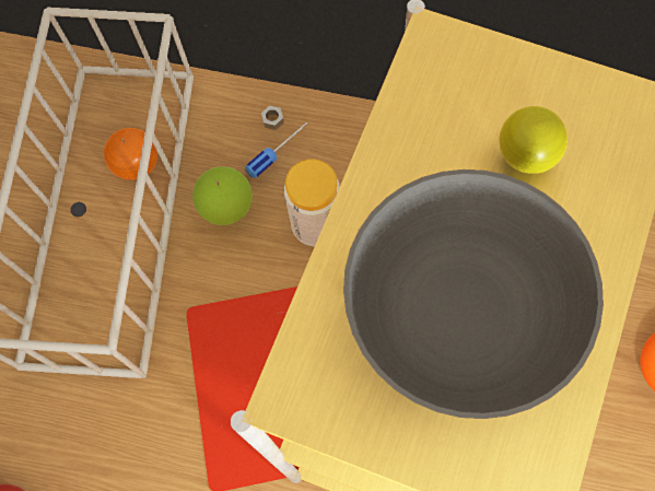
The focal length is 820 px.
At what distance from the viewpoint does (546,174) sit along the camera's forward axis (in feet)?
1.741

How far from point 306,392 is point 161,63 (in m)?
0.565

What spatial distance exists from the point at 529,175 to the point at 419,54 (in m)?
0.116

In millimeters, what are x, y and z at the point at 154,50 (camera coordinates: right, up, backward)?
(-390, 440, -1864)

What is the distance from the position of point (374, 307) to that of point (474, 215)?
8.4 cm

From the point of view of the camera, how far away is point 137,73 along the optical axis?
108.3 cm

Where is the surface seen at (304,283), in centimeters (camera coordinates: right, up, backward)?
(-1.4, -2.4, -51.1)

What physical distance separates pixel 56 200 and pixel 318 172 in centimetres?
35.1

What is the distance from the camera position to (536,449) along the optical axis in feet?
1.548

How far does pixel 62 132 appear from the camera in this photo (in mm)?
1043

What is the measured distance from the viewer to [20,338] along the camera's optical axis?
96.8 centimetres

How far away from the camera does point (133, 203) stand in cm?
88.1

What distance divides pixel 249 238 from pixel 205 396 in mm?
197

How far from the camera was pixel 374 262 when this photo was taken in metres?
0.486

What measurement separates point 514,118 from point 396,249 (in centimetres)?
11.1

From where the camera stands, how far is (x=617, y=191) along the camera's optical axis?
20.65 inches

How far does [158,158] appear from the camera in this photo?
1051 mm

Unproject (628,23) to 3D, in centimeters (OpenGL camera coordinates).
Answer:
(69.2, 51.1, -184.8)
